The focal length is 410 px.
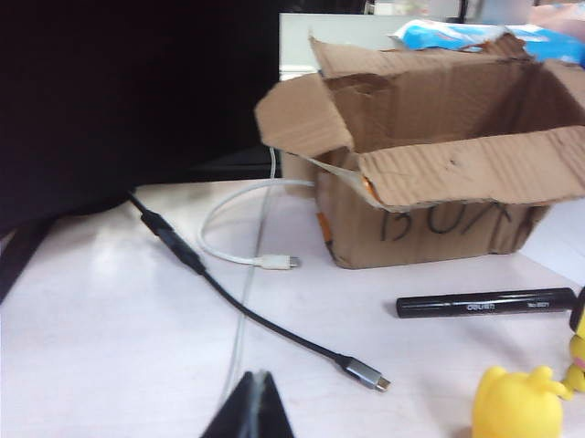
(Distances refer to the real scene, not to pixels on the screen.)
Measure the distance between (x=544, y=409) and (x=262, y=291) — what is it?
204 millimetres

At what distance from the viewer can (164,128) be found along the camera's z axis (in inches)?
14.66

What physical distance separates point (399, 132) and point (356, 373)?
22.5cm

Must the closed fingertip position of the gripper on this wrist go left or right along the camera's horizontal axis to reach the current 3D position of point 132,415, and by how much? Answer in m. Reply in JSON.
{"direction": "left", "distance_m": 0.089}

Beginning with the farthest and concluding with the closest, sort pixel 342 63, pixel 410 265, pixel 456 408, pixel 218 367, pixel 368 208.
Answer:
pixel 410 265
pixel 342 63
pixel 368 208
pixel 218 367
pixel 456 408

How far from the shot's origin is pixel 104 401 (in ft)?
0.821

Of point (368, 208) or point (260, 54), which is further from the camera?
point (260, 54)

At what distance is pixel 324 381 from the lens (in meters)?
0.266

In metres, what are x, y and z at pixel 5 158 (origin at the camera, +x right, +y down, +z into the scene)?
(-0.206, -0.043, 0.290)

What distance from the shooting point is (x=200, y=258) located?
1.220ft

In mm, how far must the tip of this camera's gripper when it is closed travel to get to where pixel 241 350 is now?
200

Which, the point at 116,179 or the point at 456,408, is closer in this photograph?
the point at 456,408

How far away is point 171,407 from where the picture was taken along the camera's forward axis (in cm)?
24.9

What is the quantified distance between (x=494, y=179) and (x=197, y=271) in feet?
0.774

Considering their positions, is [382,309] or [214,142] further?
[214,142]

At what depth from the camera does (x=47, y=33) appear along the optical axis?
27.5 cm

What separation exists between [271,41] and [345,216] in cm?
20.9

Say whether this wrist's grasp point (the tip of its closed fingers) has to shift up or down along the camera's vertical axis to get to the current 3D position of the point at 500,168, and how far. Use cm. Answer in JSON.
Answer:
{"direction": "up", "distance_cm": 7.1}

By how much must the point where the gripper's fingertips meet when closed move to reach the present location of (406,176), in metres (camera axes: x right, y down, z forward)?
(0.074, -0.065, 0.159)

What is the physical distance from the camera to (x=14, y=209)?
31.1cm

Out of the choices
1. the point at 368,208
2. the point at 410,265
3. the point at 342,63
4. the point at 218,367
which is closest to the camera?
the point at 218,367

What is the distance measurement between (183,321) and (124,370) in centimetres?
5.1

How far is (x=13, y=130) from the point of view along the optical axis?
28.6 centimetres

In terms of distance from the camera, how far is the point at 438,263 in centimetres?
37.7

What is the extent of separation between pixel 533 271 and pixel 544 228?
88 mm

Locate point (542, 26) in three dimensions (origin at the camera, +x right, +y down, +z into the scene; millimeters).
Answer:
(321, -258, 551)

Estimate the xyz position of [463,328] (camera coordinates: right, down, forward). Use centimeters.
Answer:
(12.2, 8.1, 31.0)
